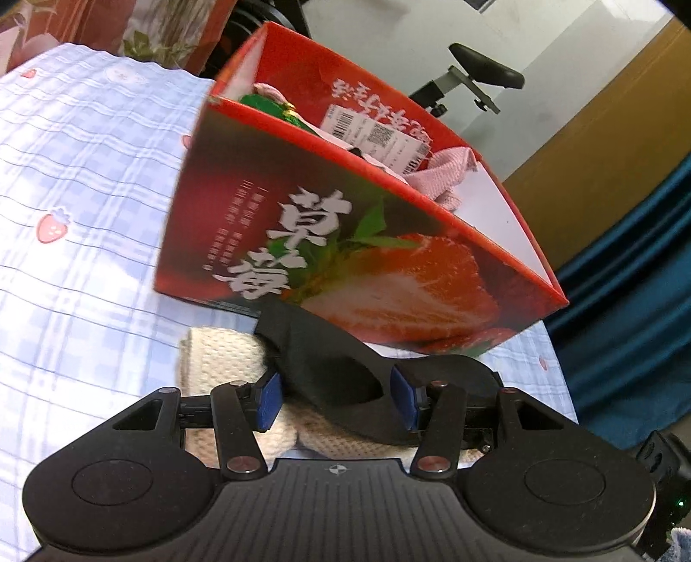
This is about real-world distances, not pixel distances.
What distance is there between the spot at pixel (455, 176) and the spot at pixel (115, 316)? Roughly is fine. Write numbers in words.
thirty-three centimetres
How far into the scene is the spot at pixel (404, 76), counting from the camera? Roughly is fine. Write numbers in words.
one hundred centimetres
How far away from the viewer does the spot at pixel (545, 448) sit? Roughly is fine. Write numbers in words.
six centimetres
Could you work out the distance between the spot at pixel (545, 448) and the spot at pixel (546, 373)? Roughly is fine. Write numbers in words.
forty-eight centimetres
